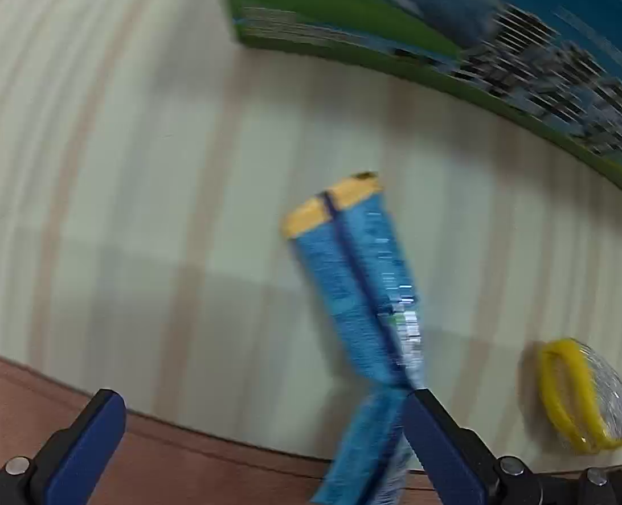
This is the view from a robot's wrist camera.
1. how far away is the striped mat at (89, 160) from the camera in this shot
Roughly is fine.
14 centimetres
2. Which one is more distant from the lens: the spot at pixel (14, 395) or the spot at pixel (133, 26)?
The spot at pixel (133, 26)
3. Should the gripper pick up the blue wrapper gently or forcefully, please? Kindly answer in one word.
Gently
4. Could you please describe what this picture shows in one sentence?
A gripper with two dark blue pads is over a striped cloth surface with a crinkled blue wrapper, a yellow-rimmed object and a green and blue printed package on it.
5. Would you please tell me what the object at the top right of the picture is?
A green and blue printed package
